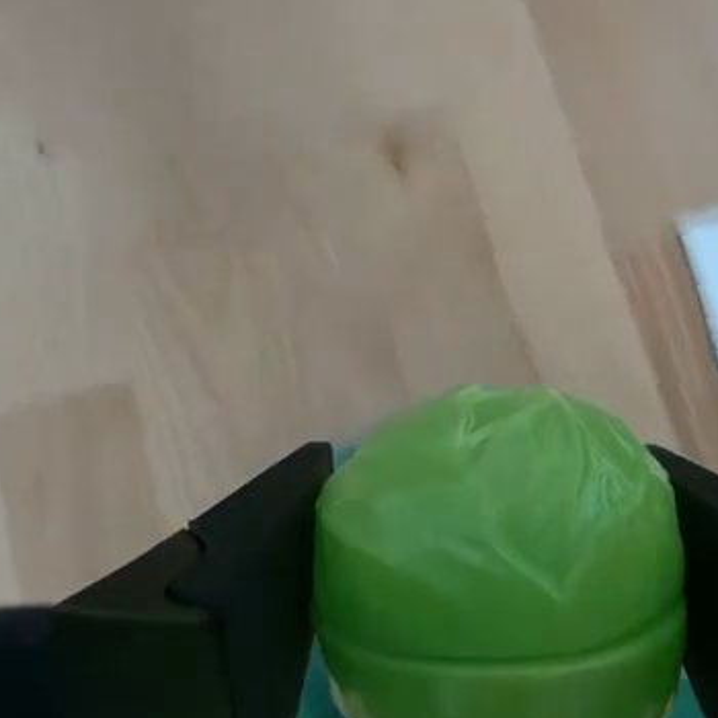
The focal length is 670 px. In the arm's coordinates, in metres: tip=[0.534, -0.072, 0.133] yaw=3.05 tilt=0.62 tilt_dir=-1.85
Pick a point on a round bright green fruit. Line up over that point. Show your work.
Round bright green fruit: at (501, 544)
Spot straight below the gripper: (493, 481)
Error right in the picture ~ -0.008 m
Error up in the picture ~ -0.010 m
Picture right, in the arm's axes = (cos(yaw), sin(yaw)) = (cos(3.05), sin(3.05)) = (-0.996, 0.091)
Picture up, in the arm's axes = (-sin(yaw), cos(yaw)) = (-0.091, -0.996)
Move = error right * picture right + error up * picture up = -0.008 * (-0.996, 0.091) + (-0.010) * (-0.091, -0.996) = (0.009, 0.009) m
New position = tip + move = (0.534, -0.072) + (0.009, 0.009) = (0.543, -0.063) m
Length of the move = sqrt(0.009**2 + 0.009**2) = 0.013 m
Lined up before the move (within 0.02 m)? 0.013 < 0.02, so yes
